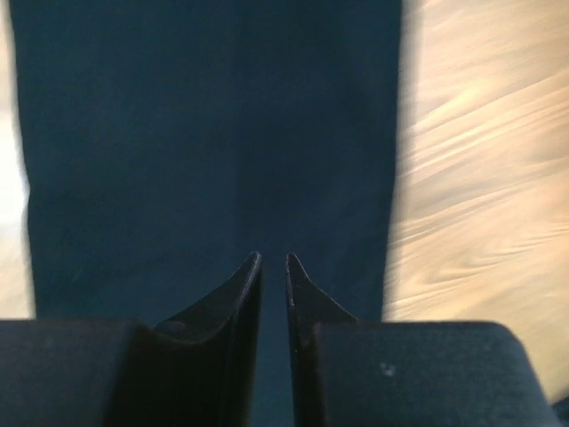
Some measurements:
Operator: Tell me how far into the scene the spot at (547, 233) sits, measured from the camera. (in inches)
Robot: 12 in
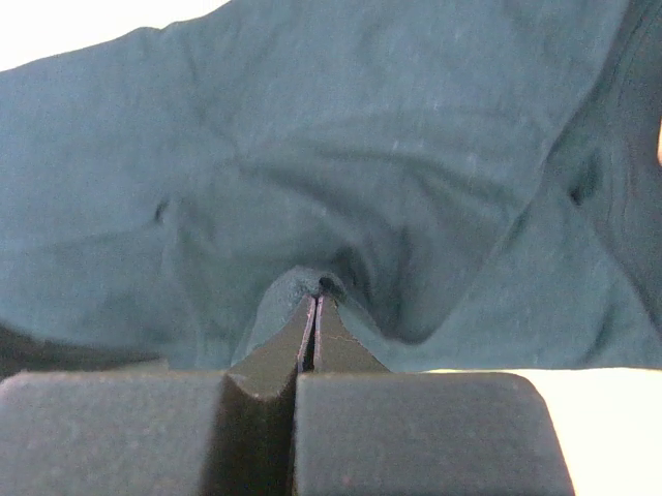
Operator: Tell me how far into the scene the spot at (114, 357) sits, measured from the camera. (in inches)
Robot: 10 in
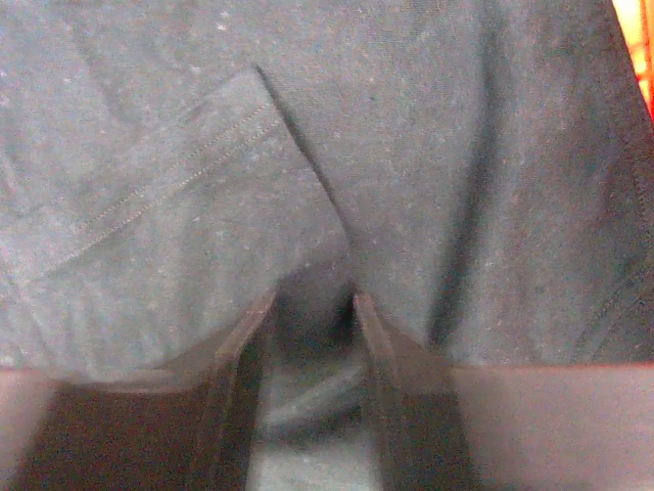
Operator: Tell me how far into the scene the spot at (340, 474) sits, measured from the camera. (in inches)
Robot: 7 in
